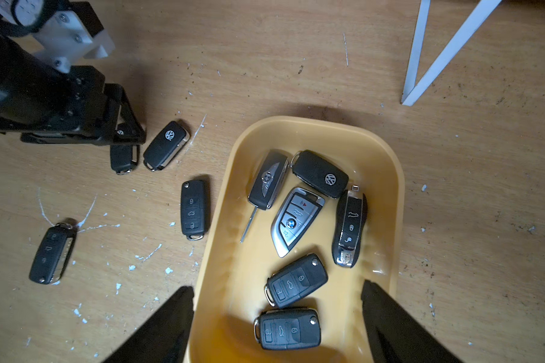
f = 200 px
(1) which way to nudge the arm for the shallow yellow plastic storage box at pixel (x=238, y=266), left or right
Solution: left
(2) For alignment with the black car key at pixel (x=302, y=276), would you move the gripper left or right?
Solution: right
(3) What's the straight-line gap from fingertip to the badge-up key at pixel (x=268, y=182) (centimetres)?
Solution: around 15.4 centimetres
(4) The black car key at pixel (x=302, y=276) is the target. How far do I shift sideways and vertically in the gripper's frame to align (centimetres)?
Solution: 3.0 centimetres right, 9.5 centimetres down
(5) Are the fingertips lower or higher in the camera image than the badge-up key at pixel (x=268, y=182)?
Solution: lower
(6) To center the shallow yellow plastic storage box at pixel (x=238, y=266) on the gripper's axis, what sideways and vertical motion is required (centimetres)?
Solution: 4.3 centimetres left, 10.8 centimetres down
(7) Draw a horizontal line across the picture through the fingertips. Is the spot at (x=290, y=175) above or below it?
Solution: above
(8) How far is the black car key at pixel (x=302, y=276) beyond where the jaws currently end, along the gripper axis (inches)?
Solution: around 3.5 inches
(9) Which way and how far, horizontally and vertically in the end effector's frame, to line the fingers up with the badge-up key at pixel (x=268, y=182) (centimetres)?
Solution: 0.7 centimetres left, 2.3 centimetres down
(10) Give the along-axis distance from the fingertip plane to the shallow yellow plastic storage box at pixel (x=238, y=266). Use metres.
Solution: around 0.111 metres
